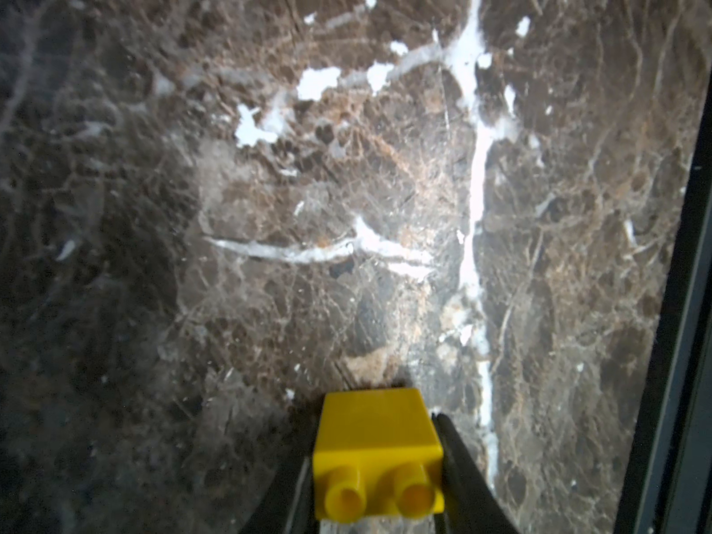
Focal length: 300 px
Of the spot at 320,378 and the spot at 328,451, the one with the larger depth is the spot at 320,378.
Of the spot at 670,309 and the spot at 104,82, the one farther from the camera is the spot at 670,309.
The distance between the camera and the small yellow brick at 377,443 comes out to 3.0 inches.
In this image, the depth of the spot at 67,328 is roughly 3.4 inches.
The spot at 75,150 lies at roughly 3.3 inches from the camera.
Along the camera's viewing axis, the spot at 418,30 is 3.8 inches out.
